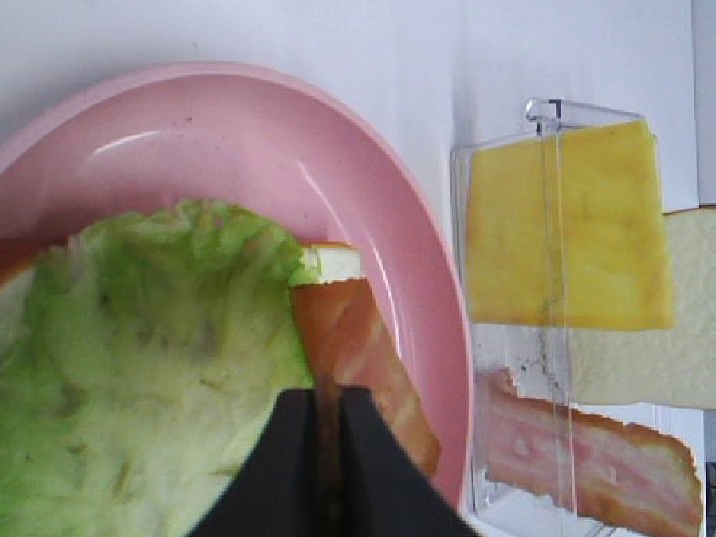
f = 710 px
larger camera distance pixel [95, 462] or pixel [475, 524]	pixel [475, 524]
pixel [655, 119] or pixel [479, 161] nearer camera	pixel [479, 161]
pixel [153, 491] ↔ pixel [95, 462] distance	1.9 centimetres
